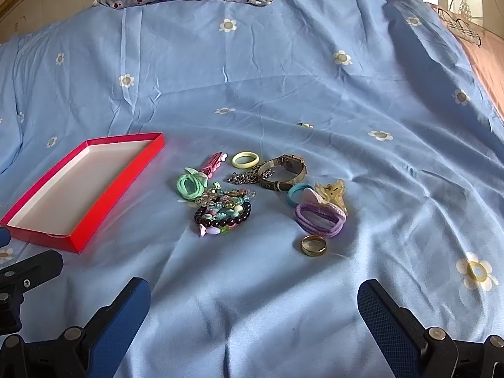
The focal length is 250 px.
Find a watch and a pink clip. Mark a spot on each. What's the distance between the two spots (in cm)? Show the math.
Watch: pixel (293, 163), depth: about 32.5 cm
Pink clip: pixel (216, 160), depth: about 36.4 cm
Offset across the image: about 10.7 cm
Depth offset = 36.4 - 32.5 = 3.9 cm
Total distance = sqrt(offset across the image^2 + depth offset^2) = sqrt(10.7^2 + 3.9^2) = 11.4 cm
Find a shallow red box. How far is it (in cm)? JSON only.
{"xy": [61, 211], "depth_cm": 31.3}
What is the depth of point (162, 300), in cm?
17.7
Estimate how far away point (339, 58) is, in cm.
53.1
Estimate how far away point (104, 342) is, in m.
0.062
